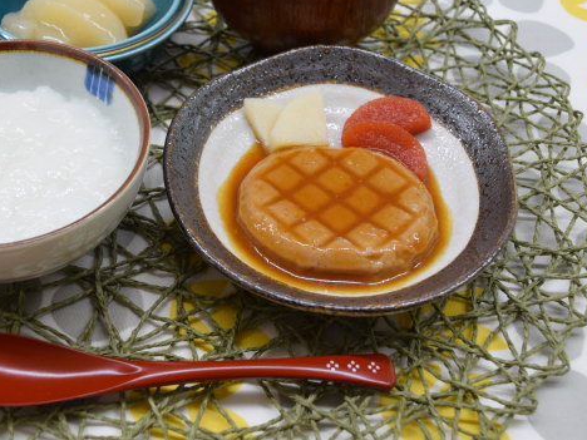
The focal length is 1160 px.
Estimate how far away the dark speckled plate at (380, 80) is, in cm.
53.9
